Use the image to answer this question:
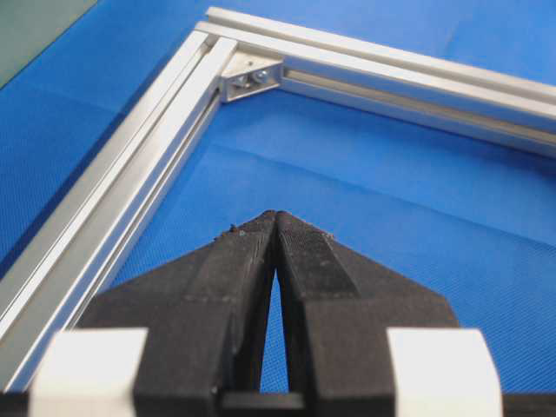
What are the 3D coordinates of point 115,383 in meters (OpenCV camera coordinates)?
(-0.018, 0.021, 0.065)

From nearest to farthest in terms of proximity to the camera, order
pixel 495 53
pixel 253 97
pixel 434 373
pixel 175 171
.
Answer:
pixel 434 373 → pixel 175 171 → pixel 253 97 → pixel 495 53

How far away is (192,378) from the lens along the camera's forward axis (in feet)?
0.211

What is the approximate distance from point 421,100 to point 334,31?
96 mm

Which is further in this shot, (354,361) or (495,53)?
(495,53)

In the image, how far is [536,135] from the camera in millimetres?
309

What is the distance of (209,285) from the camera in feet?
0.287

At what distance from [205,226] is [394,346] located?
0.205m

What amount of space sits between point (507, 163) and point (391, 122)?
69 mm

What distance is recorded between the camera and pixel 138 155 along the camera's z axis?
27.1 centimetres

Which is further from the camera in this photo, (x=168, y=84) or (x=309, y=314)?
(x=168, y=84)

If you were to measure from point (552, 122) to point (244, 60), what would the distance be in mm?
175

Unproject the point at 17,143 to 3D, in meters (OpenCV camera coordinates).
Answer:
(-0.135, -0.033, 0.297)

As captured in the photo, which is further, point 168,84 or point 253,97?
point 253,97

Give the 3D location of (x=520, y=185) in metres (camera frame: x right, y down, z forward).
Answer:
(0.136, -0.011, 0.298)

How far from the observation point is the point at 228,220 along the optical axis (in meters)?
0.272

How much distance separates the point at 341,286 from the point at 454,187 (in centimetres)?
22.7

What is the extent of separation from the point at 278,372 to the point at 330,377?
164 mm

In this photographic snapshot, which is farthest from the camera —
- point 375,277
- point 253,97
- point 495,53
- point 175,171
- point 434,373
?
point 495,53

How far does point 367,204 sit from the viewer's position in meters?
0.283

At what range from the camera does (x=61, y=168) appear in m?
0.287

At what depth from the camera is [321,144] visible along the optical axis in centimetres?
30.9

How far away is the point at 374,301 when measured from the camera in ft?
0.257
